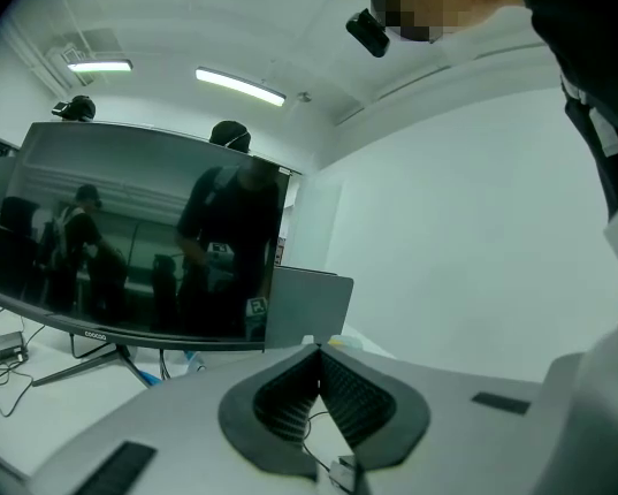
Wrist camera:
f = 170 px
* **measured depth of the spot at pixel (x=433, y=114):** 141.6 centimetres
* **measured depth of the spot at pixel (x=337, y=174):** 238.9 centimetres
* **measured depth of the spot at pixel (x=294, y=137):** 273.4 centimetres
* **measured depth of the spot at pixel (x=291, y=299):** 46.0 centimetres
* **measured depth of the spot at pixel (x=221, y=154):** 27.8 centimetres
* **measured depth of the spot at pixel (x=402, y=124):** 179.9 centimetres
